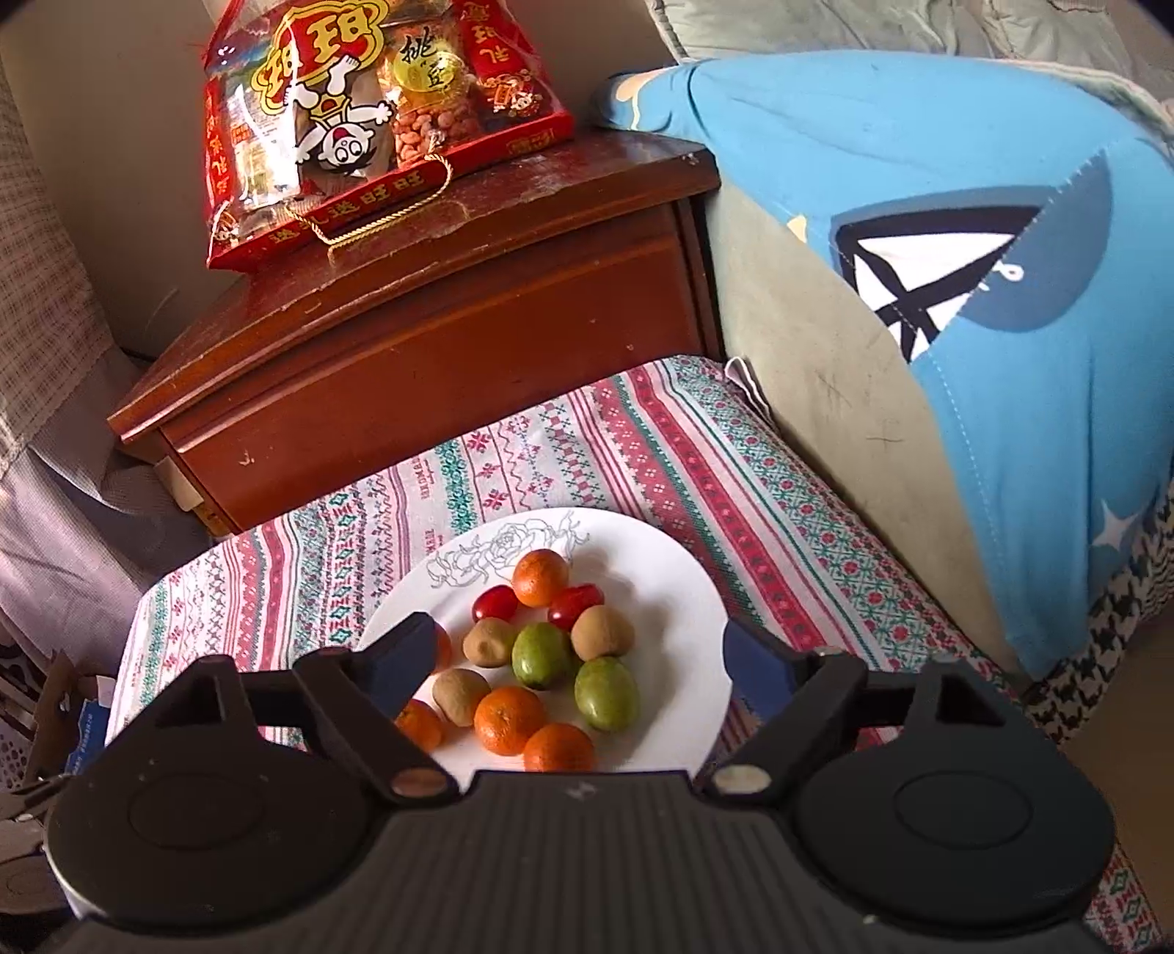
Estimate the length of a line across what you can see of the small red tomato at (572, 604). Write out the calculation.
True size ≈ 2.9 cm
Edges: (551, 622), (596, 585)
Size in pixels = √((596 - 551)² + (622 - 585)²) = 58 px
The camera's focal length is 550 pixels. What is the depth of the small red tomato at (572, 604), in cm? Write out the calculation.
Distance from the camera = focal length × true size / size in pixels = 550 × 2.9 / 58 = 27.5 cm
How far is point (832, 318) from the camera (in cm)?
23.7
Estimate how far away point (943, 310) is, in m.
0.15
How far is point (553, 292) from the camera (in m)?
0.35
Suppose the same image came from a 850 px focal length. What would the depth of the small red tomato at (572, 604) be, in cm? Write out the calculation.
Distance from the camera = focal length × true size / size in pixels = 850 × 2.9 / 58 = 42.5 cm
